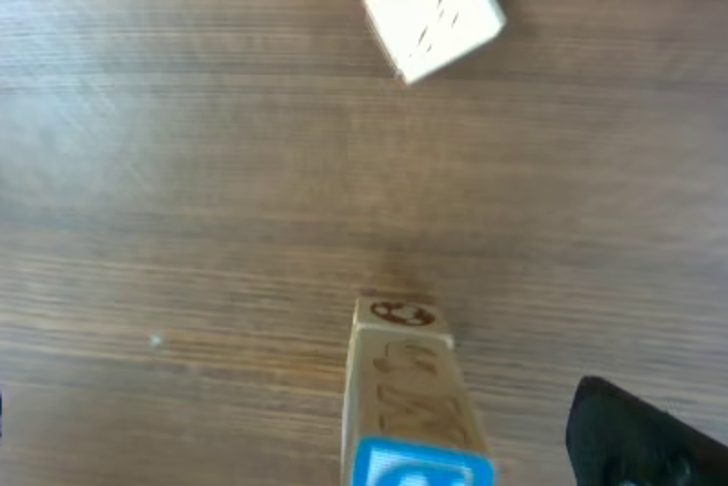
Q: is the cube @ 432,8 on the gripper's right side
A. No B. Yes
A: B.
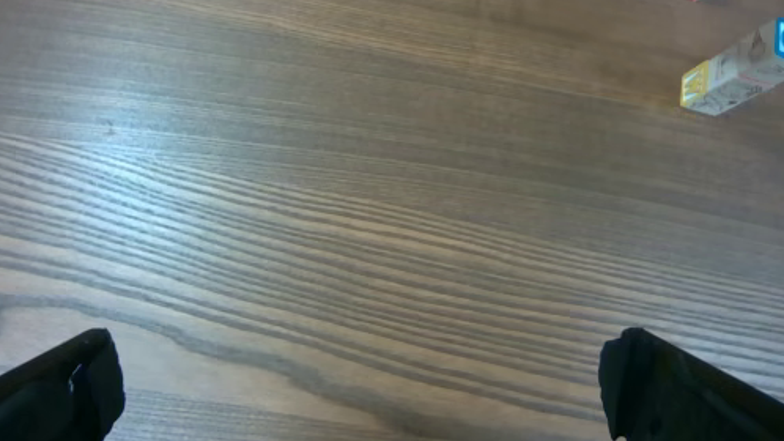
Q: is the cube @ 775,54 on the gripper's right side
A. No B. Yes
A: B.
